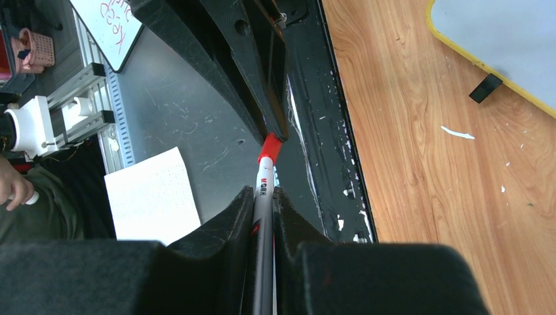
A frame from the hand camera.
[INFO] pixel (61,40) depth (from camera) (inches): 99
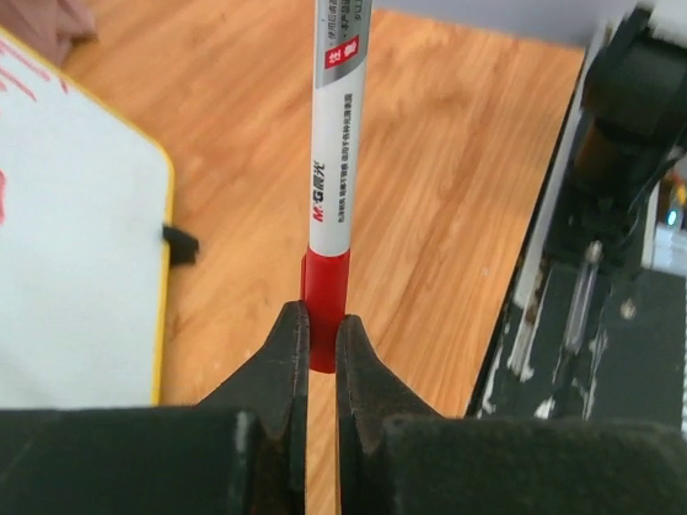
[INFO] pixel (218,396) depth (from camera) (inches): 3
